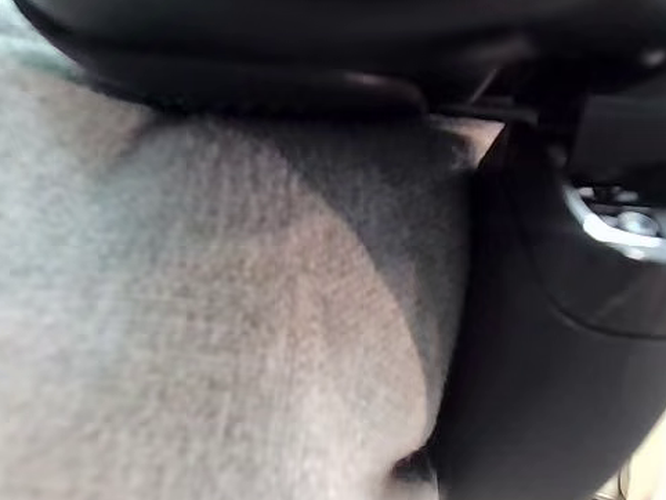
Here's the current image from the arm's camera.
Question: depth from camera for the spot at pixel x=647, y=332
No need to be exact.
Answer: ~5 cm

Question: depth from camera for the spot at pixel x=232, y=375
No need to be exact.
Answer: ~5 cm

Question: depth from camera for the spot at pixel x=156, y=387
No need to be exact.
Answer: ~5 cm

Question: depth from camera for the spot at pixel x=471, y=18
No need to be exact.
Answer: ~4 cm

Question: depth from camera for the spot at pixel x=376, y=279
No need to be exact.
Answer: ~6 cm

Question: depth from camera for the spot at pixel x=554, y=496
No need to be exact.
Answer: ~7 cm

